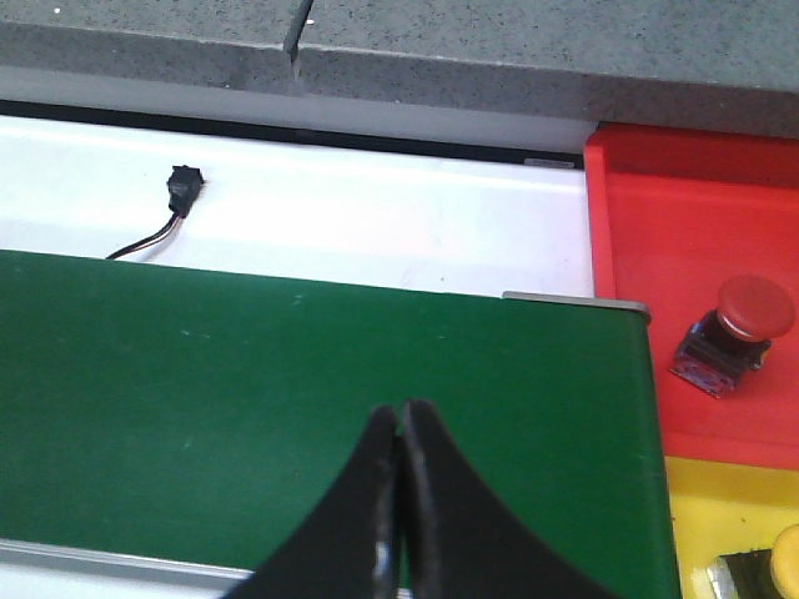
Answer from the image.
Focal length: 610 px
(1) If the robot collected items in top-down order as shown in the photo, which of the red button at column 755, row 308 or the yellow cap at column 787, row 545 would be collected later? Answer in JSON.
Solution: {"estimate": "the yellow cap"}
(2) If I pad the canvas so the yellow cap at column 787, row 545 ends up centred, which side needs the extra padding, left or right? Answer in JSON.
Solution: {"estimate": "right"}
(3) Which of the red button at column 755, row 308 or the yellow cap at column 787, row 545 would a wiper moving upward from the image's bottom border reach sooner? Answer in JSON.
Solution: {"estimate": "the yellow cap"}
